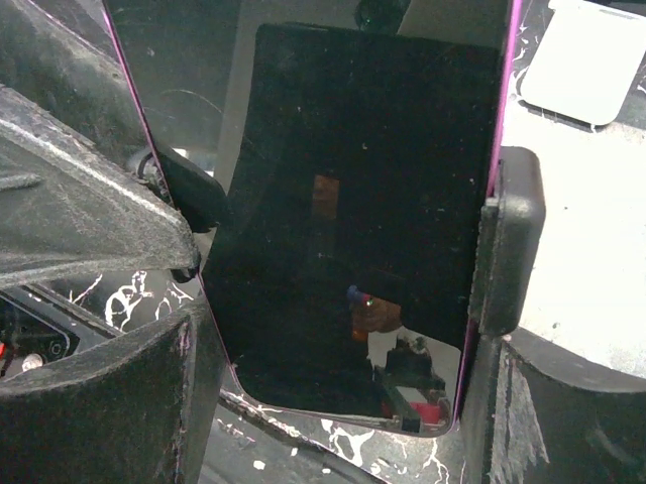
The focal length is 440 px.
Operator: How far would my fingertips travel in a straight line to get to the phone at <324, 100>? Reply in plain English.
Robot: From the fingertips, the distance to the phone at <324, 100> comes to 3.3 inches.
